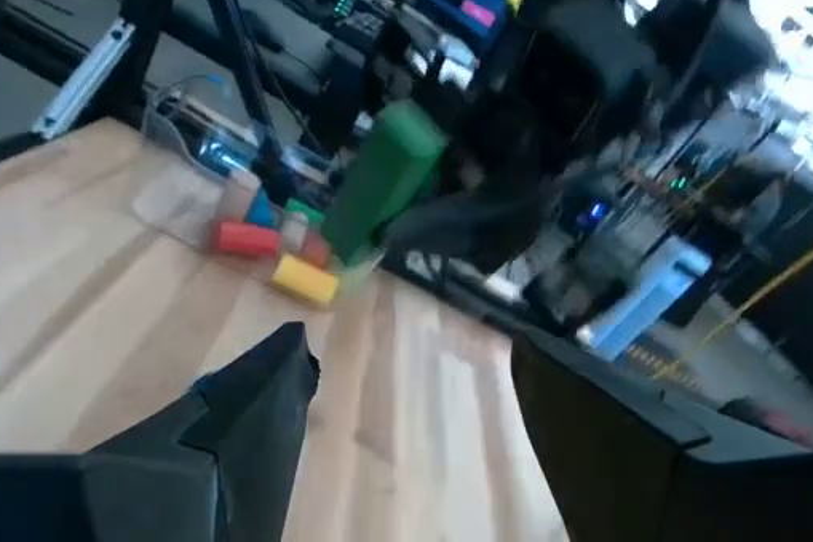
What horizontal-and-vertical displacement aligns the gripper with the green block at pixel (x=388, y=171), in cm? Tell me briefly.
Just 0.2 cm to the left and 1.8 cm up.

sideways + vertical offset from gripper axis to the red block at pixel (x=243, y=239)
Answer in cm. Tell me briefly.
It's 12.8 cm to the left and 10.3 cm down.

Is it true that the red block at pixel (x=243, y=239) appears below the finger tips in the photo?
No.

